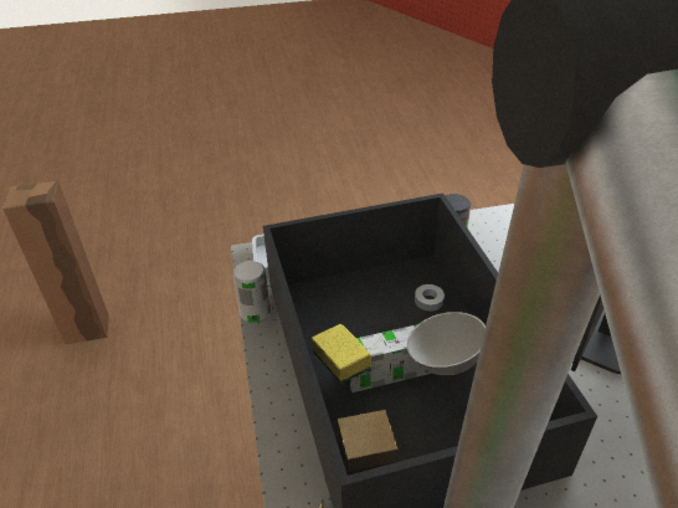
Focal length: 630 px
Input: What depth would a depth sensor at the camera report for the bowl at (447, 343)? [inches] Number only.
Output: 45.9
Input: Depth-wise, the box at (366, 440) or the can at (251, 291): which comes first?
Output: box
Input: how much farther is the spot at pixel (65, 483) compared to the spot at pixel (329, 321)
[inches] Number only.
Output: 26.7
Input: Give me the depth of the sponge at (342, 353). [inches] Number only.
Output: 43.5
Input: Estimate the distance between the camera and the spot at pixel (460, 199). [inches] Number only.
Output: 57.7
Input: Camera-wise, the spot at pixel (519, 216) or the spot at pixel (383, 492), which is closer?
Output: spot at pixel (519, 216)
